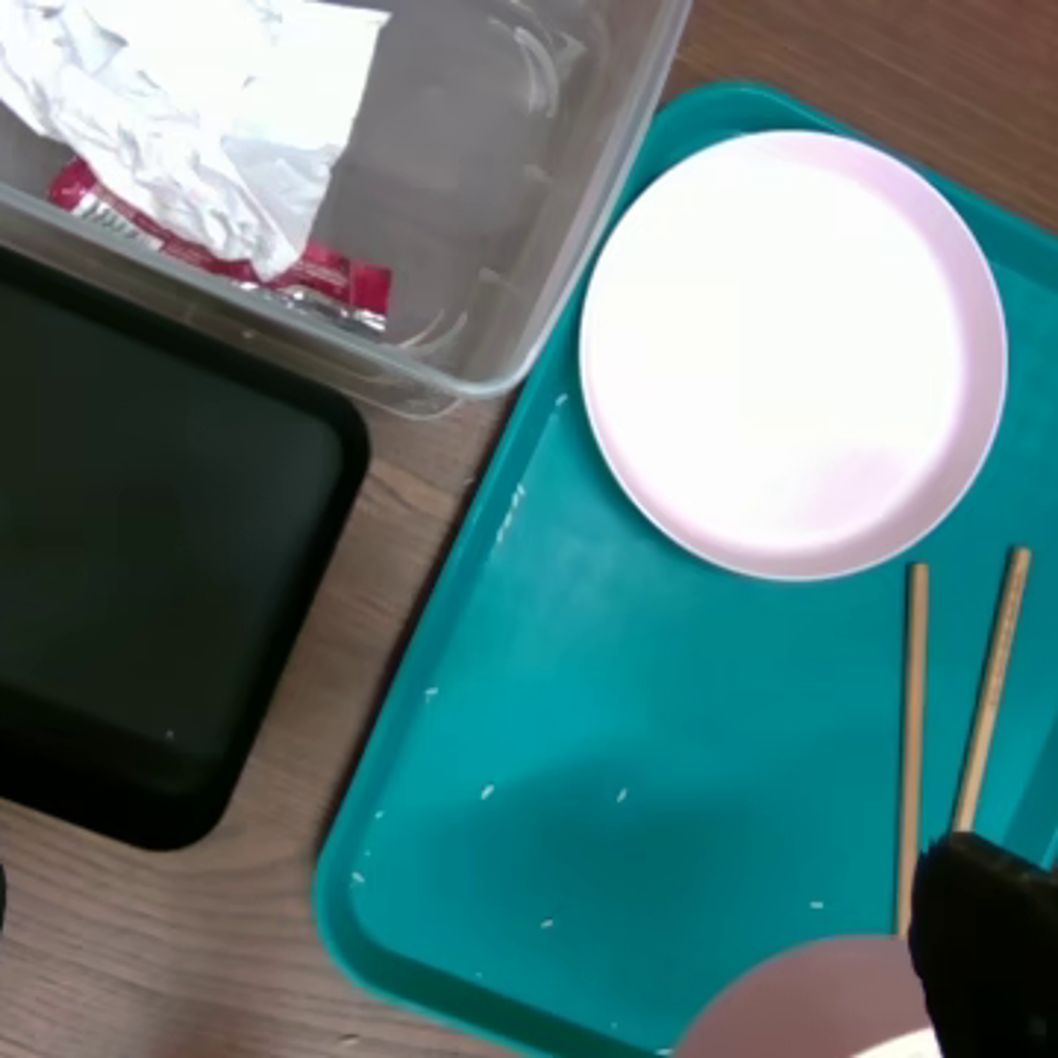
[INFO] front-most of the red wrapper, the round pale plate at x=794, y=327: the red wrapper
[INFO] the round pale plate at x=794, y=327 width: 18.3 cm
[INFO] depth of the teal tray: 41.3 cm
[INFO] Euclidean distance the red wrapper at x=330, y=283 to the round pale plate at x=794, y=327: 20.2 cm
